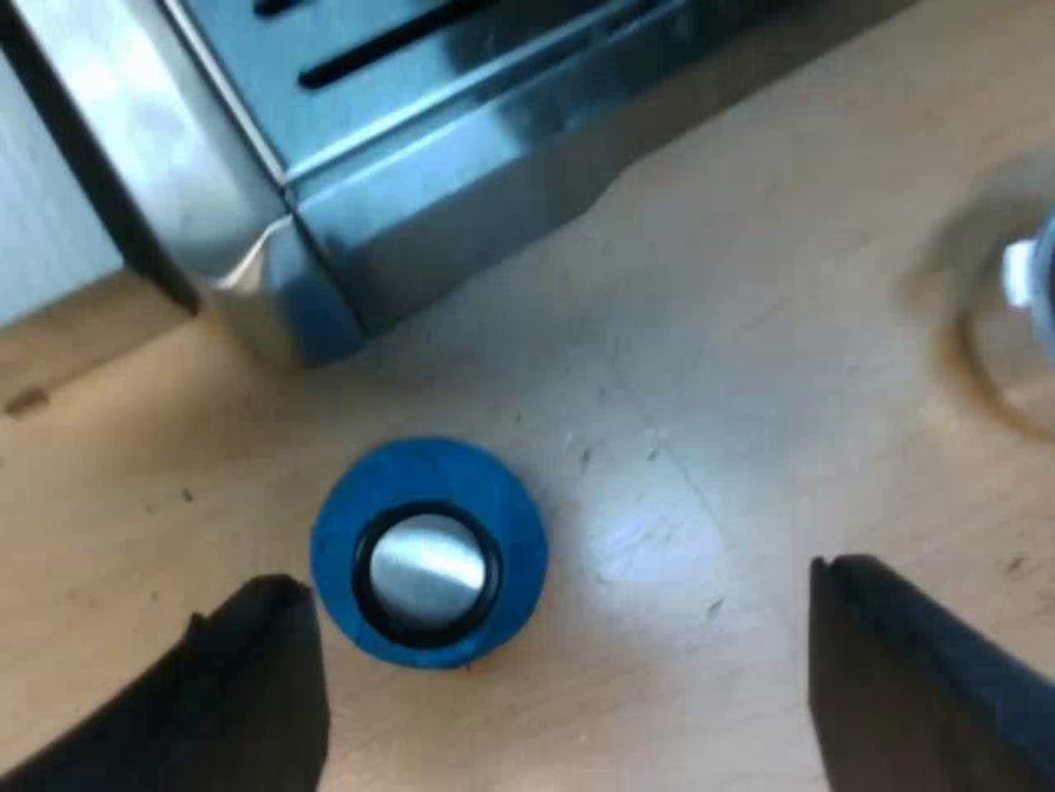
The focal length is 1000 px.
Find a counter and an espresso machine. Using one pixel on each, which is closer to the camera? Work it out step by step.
Counter: pixel (709, 380), depth ≈ 25.4 cm
Espresso machine: pixel (412, 165), depth ≈ 19.8 cm
Comparison: 19.8 < 25.4
Answer: espresso machine
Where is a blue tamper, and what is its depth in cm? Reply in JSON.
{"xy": [429, 553], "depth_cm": 21.3}
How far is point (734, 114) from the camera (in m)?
0.27
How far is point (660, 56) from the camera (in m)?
0.21
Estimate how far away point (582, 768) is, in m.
0.23
